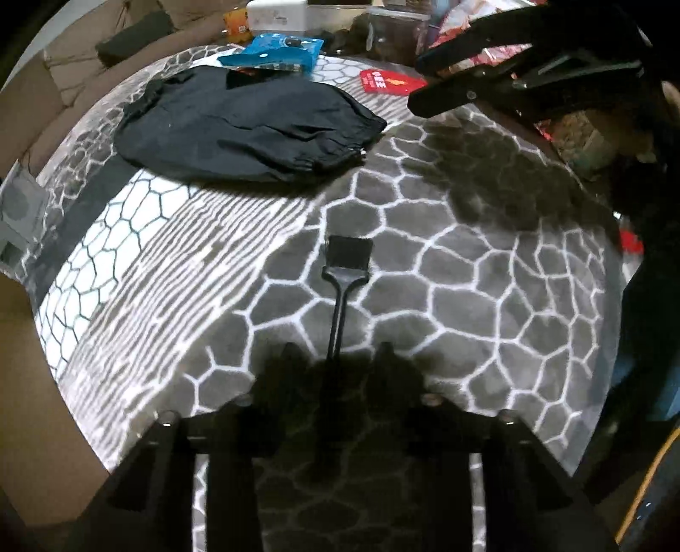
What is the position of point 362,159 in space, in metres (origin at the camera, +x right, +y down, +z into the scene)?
(0.016, -0.090, 0.171)

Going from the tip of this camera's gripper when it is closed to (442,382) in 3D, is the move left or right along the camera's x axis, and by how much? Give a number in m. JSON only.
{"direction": "right", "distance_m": 0.051}

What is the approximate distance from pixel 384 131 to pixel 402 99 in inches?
2.69

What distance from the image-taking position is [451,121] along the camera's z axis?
0.196 metres

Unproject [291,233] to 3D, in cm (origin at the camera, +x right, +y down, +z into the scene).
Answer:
(-2.8, -3.0, 14.8)

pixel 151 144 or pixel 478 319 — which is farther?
pixel 151 144

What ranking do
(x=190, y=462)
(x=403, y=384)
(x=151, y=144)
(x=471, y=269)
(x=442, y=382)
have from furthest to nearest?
(x=151, y=144)
(x=471, y=269)
(x=442, y=382)
(x=403, y=384)
(x=190, y=462)

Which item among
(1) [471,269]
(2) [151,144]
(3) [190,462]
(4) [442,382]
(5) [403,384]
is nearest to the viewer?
(3) [190,462]

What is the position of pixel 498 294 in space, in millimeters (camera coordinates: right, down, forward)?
(93, 5, 135)

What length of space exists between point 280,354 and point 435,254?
0.331 ft

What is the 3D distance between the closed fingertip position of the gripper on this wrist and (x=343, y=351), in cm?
0.7

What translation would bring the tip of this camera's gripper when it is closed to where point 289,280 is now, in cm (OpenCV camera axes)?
(-2.6, -3.7, 0.7)

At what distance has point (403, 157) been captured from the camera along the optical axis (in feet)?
0.568

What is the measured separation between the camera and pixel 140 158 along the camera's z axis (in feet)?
0.568

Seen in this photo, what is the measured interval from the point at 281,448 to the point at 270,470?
0.047 feet

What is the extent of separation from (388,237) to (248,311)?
0.286 ft

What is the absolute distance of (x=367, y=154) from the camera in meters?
0.174

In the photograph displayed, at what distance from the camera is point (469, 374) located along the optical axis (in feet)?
0.390

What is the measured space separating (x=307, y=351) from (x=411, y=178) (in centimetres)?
13.0

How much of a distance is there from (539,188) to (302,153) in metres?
0.200

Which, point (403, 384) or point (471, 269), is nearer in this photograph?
point (403, 384)

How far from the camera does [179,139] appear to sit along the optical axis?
0.580ft

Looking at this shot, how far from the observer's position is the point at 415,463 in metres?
0.103

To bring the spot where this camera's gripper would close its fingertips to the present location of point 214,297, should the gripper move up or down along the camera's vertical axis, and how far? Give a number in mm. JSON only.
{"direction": "up", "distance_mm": 28}

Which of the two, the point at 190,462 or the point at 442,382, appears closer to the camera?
the point at 190,462

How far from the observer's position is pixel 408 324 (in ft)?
0.424

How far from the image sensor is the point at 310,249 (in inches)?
5.69
